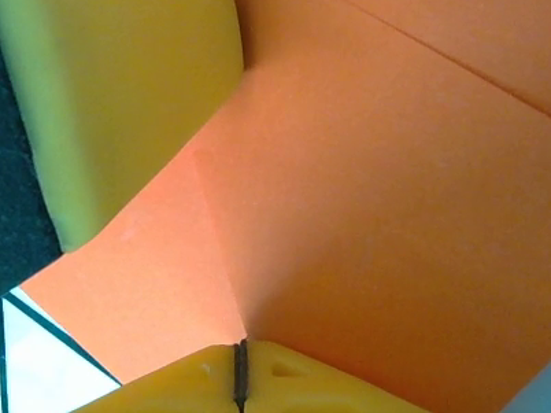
The Euclidean distance from the gripper fingertips to the orange sheet at pixel (409,222) is four centimetres.
